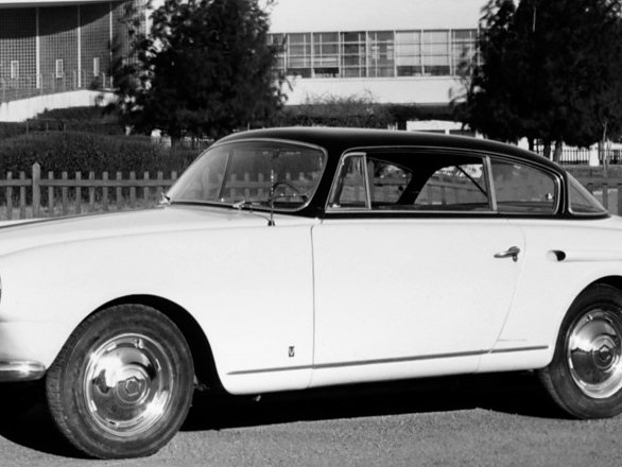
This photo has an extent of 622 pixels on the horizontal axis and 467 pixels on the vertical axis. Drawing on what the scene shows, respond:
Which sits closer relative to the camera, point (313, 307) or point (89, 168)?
point (313, 307)

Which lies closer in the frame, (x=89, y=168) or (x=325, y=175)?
(x=325, y=175)

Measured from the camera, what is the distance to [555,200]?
7855 millimetres

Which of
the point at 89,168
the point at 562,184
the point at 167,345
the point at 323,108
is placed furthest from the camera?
the point at 323,108

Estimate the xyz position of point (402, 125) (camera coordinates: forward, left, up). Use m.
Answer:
(68.18, -4.44, 5.21)

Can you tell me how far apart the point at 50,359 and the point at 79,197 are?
1249cm

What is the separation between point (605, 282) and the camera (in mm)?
7757

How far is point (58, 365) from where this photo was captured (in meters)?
6.32

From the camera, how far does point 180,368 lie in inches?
259

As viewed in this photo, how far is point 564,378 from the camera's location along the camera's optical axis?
7.64 metres

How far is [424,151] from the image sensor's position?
753 cm

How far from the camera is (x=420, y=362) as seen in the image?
23.4ft

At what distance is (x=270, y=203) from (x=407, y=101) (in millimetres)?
61443

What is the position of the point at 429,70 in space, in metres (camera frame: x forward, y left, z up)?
(67.87, -5.70, 7.84)

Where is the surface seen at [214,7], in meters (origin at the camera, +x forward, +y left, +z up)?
(36.48, 2.49, 5.85)

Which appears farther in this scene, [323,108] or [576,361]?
[323,108]

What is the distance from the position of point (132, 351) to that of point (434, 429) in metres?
1.82

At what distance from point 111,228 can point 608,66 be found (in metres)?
33.9

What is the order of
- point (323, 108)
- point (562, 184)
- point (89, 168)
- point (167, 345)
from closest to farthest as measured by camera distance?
point (167, 345) → point (562, 184) → point (89, 168) → point (323, 108)

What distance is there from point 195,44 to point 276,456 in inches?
1215

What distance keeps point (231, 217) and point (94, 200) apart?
12439mm

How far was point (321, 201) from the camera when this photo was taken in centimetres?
702

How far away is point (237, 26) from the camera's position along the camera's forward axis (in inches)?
1448
